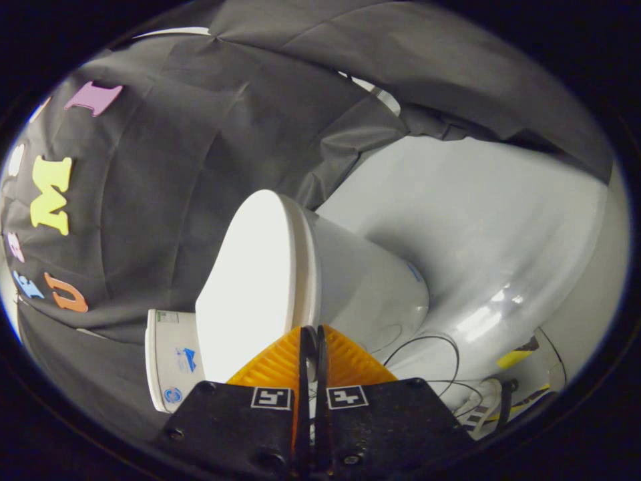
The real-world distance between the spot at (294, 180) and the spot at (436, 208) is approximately 69.8 centimetres.
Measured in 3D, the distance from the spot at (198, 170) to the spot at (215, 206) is 21.6 centimetres.
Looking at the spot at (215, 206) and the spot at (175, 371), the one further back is the spot at (215, 206).
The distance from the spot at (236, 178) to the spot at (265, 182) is 14.7 centimetres.
